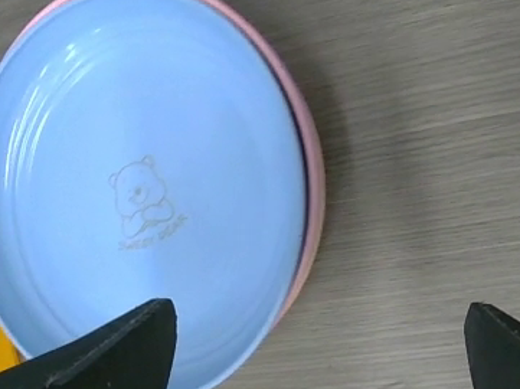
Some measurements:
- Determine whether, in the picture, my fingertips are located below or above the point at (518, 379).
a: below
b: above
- b
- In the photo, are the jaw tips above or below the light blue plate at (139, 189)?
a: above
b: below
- b
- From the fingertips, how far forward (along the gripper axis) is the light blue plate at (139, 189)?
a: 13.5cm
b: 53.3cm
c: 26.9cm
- a
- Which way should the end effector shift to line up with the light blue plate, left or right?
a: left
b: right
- a
